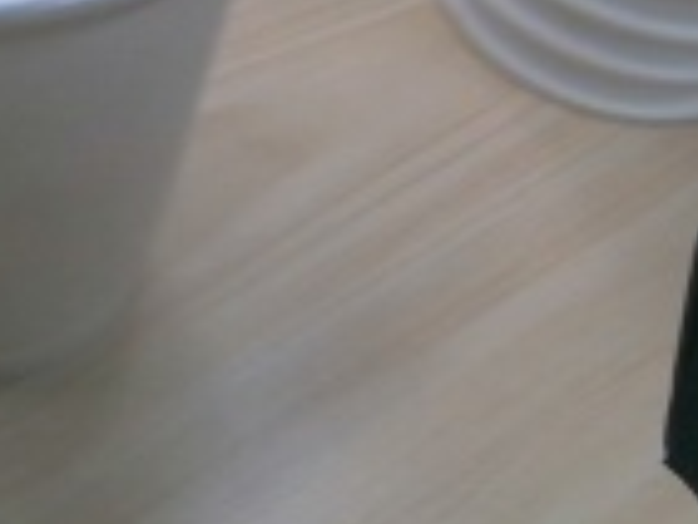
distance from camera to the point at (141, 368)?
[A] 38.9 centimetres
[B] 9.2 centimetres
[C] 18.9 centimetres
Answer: [C] 18.9 centimetres
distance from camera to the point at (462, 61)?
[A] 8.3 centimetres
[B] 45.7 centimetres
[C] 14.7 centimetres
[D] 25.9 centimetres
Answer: [D] 25.9 centimetres
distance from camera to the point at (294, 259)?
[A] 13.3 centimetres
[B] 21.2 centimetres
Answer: [B] 21.2 centimetres
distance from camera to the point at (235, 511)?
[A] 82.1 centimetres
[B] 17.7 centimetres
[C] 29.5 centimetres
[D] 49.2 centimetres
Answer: [B] 17.7 centimetres
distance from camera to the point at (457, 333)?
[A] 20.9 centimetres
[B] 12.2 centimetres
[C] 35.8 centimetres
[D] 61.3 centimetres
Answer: [A] 20.9 centimetres
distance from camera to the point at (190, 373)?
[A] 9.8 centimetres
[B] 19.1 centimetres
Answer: [B] 19.1 centimetres
